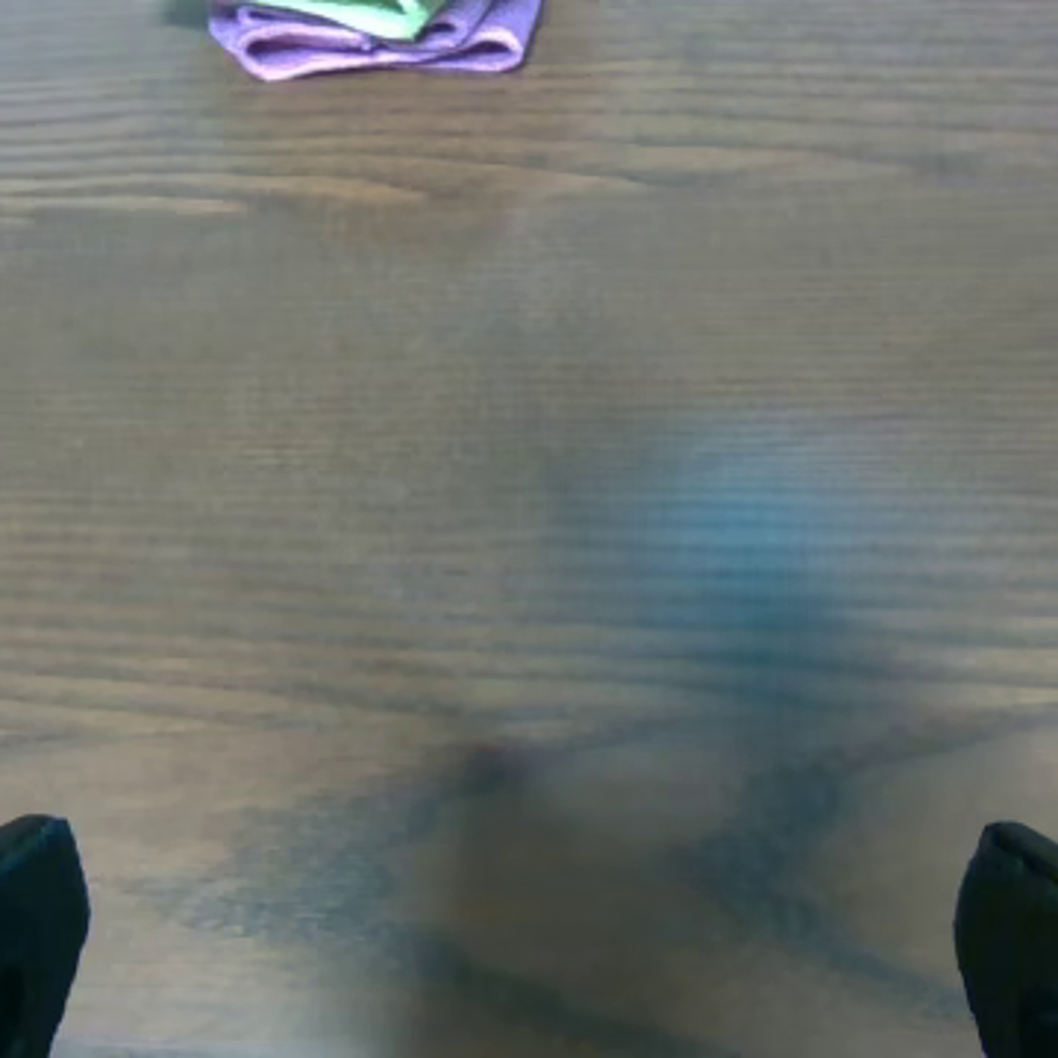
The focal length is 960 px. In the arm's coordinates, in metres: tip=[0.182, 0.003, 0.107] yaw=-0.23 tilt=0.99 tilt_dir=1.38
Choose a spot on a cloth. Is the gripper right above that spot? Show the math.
Cloth: at (286, 45)
Going straight down, the gripper lands at: (540, 986)
Gap right in the picture ≈ -0.090 m
Gap up in the picture ≈ 0.308 m
Picture right, in the arm's axes = (cos(yaw), sin(yaw)) = (cos(-0.23), sin(-0.23)) = (0.974, -0.228)
Picture up, in the arm's axes = (-sin(yaw), cos(yaw)) = (0.228, 0.974)
Move = gap right × picture right + gap up × picture up = -0.090 × (0.974, -0.228) + 0.308 × (0.228, 0.974) = (-0.017, 0.321) m
Target = tip + move = (0.182, 0.003) + (-0.017, 0.321) = (0.165, 0.324) m
Distance to move = √((-0.017)² + 0.321²) = 0.321 m
Lined up (within 0.02 m)? 0.321 ≥ 0.02, so no
